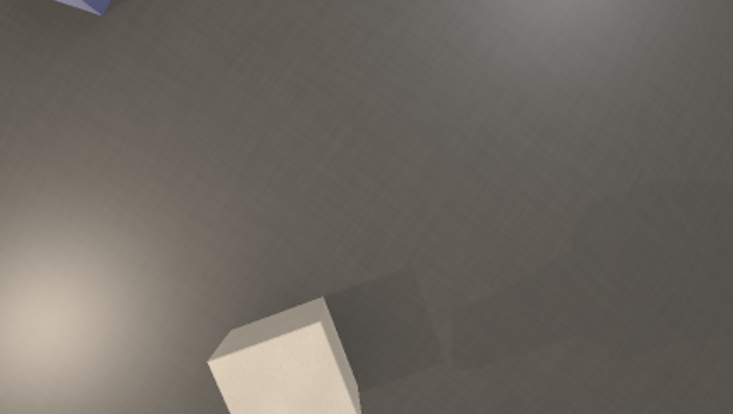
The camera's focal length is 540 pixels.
The range from the camera to the block at <287, 382> is 164 millimetres.
The camera sees the spot at pixel <358, 309> at a depth of 208 millimetres.
From the look of it, the spot at pixel <166, 63> is 202 millimetres from the camera.
The range from the camera to the spot at pixel <566, 314> is 214 millimetres.
From where the picture was taken, the spot at pixel <413, 396> is about 210 millimetres away.
In camera coordinates, the spot at pixel <343, 239> has a depth of 208 millimetres.
The camera is separated from the spot at pixel <323, 244> by 207 millimetres.
